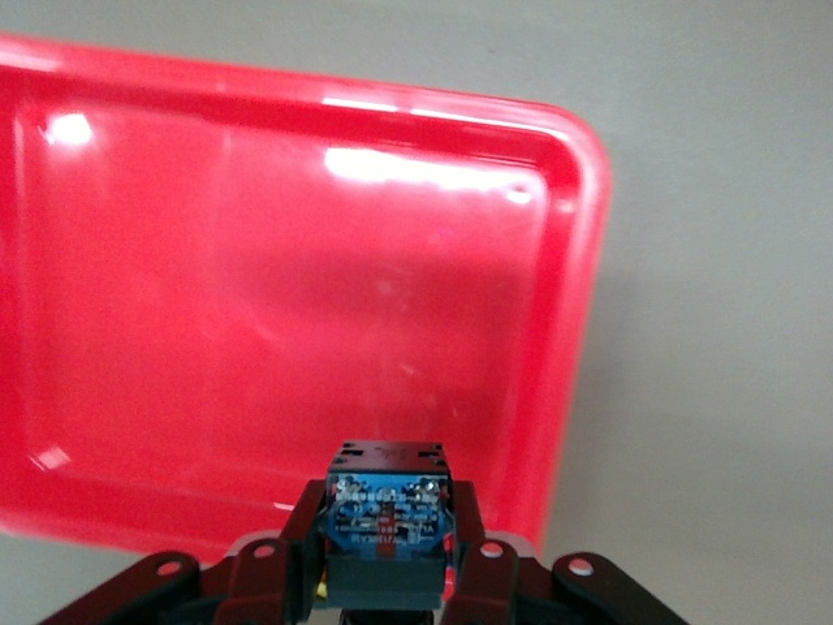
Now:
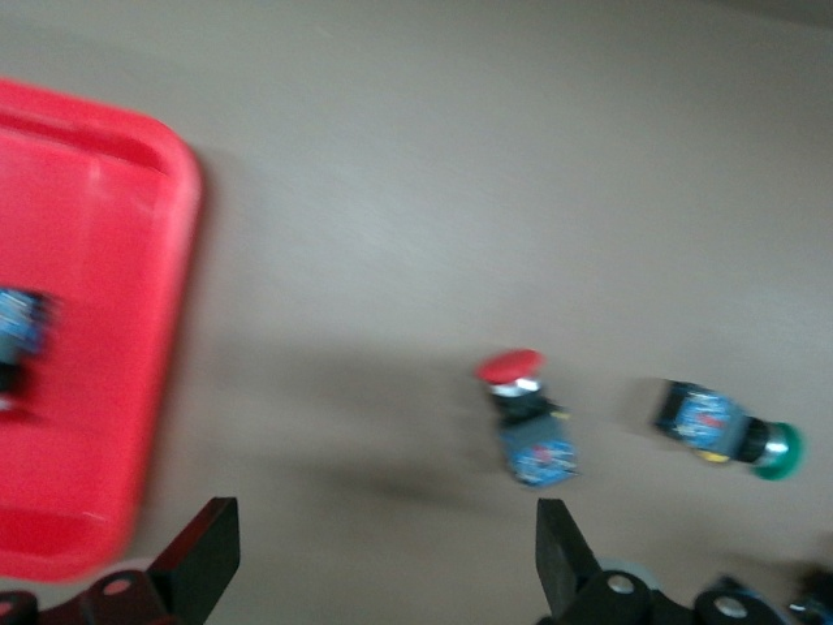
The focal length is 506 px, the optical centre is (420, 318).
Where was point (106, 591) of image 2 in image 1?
on the gripper
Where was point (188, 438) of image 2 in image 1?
[564, 454]
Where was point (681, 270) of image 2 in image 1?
out of view
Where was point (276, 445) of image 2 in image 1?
[660, 458]
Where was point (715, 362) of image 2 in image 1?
out of view
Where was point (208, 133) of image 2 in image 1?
[584, 109]
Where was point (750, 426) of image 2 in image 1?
out of view
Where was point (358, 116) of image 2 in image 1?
[773, 65]
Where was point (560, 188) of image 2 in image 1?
out of view
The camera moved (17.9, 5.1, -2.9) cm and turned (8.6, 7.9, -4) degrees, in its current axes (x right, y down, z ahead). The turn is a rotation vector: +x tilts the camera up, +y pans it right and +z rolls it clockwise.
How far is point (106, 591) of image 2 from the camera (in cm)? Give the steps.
Same point in image 1: it moves with the camera, so can't triangulate
Depth ≈ 10.1 cm
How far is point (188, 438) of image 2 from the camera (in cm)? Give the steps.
Same point in image 1: (564, 454)
Lens distortion: small
With the camera's turn undone = (564, 454) rotated by (-8.6, -7.9, 4) degrees = (484, 542)
Shift in x = 484 - 188 = 296 px
Pixels from centre = 484 - 420 = 64 px
Depth = (focal length * move right - pixels from centre * move ahead) / shift = (506 * 17.9 - 64 * (-2.9)) / 296 = (9057.4 - (-185.6)) / 296 = 9243 / 296 = 31.2 cm
